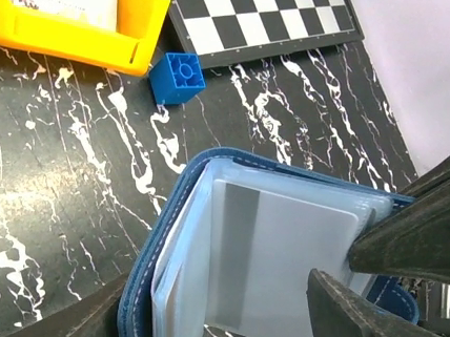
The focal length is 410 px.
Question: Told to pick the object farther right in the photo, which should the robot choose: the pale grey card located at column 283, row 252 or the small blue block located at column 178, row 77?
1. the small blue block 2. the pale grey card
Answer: 2

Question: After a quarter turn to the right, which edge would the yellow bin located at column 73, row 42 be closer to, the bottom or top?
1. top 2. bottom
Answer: 1

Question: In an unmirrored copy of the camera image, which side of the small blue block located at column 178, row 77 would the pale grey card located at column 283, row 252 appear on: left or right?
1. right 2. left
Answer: 1

